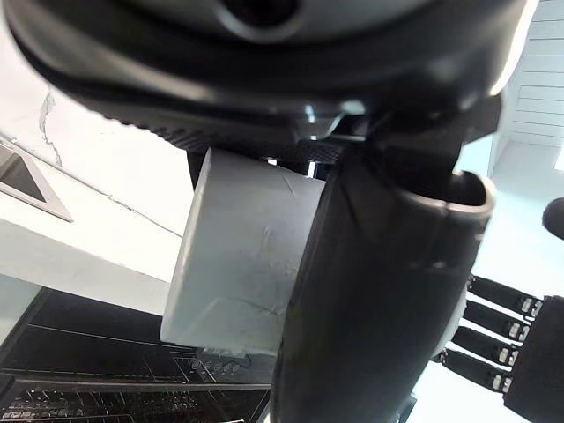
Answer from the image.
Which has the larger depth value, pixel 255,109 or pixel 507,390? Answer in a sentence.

Pixel 507,390, it's more distant.

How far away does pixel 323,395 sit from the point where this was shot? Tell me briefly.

Somewhere near 6.7 cm.

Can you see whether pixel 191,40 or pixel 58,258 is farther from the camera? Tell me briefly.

Pixel 58,258, I'd say.

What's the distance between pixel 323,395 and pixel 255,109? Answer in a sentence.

My estimate is 6.8 cm.

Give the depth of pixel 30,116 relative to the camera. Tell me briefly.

59.0 cm, roughly.

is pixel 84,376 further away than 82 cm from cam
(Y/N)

N.

